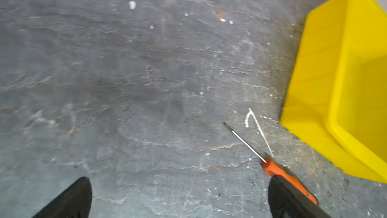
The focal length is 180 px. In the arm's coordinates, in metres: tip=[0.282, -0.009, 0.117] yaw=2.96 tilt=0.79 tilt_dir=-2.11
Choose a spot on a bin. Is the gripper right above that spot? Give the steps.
Bin: at (315, 87)
Spot straight below the gripper: (144, 164)
Offset right in the picture ≈ 0.212 m
Offset up in the picture ≈ 0.086 m
Picture right, in the arm's axes = (cos(yaw), sin(yaw)) = (cos(2.96), sin(2.96)) = (-0.984, 0.181)
Picture up, in the arm's axes = (-sin(yaw), cos(yaw)) = (-0.181, -0.984)
Move = offset right × picture right + offset up × picture up = 0.212 × (-0.984, 0.181) + 0.086 × (-0.181, -0.984) = (-0.224, -0.046) m
Goal = tip + move = (0.282, -0.009) + (-0.224, -0.046) = (0.058, -0.055) m
Distance to move = √((-0.224)² + (-0.046)²) = 0.229 m
Lined up (within 0.02 m)? 0.229 ≥ 0.02, so no
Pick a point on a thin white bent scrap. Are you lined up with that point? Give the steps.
Thin white bent scrap: at (258, 126)
Spot straight below the gripper: (144, 164)
Offset right in the picture ≈ 0.156 m
Offset up in the picture ≈ 0.041 m
Picture right, in the arm's axes = (cos(yaw), sin(yaw)) = (cos(2.96), sin(2.96)) = (-0.984, 0.181)
Picture up, in the arm's axes = (-sin(yaw), cos(yaw)) = (-0.181, -0.984)
Move = offset right × picture right + offset up × picture up = 0.156 × (-0.984, 0.181) + 0.041 × (-0.181, -0.984) = (-0.161, -0.012) m
Goal = tip + move = (0.282, -0.009) + (-0.161, -0.012) = (0.121, -0.021) m
Distance to move = √((-0.161)² + (-0.012)²) = 0.161 m
Lined up (within 0.02 m)? 0.161 ≥ 0.02, so no
